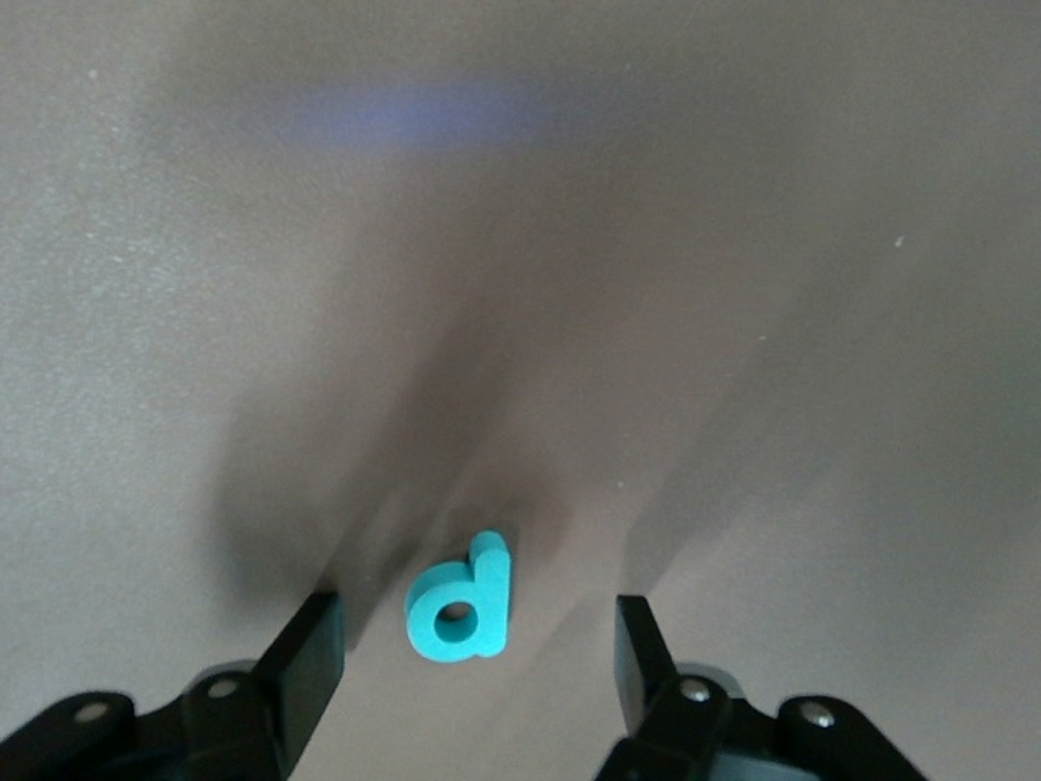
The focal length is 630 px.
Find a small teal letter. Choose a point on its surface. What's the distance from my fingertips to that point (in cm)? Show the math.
Where the fingertips would meet: at (483, 622), depth ≈ 16.4 cm
Small teal letter: at (475, 586), depth ≈ 14.6 cm
Ahead = object depth − fingertip depth = 14.6 − 16.4 = -1.8 cm
Right of the fingertips ≈ -0.1 cm
Down from the fingertips ≈ -1.5 cm
Distance = √(ahead² + right² + down²) = √((-1.8)² + (-0.1)² + (-1.5)²) = 2.3 cm
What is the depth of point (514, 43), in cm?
12.0
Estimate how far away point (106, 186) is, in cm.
11.3
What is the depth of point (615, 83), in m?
0.126
